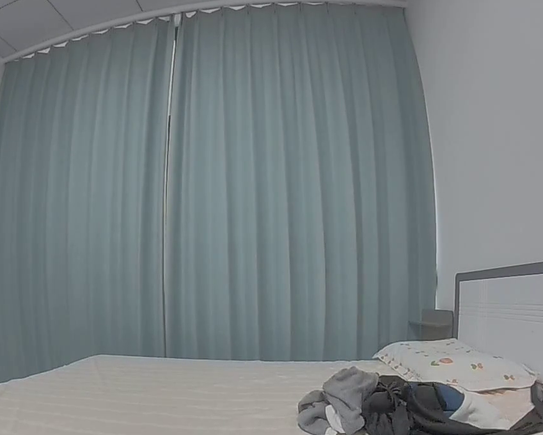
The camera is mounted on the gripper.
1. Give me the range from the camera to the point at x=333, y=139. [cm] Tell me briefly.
Measured from the camera, the point at x=333, y=139 is 216 cm away.
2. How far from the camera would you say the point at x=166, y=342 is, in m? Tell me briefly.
From where the picture was taken, the point at x=166, y=342 is about 1.88 m away.
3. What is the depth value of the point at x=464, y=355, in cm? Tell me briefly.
The depth of the point at x=464, y=355 is 105 cm.
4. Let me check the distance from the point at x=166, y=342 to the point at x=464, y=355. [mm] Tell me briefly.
A string stretched from the point at x=166, y=342 to the point at x=464, y=355 would measure 1628 mm.
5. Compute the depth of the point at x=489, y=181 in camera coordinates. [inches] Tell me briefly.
The point at x=489, y=181 lies at roughly 57 in from the camera.
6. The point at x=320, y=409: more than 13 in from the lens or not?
Yes
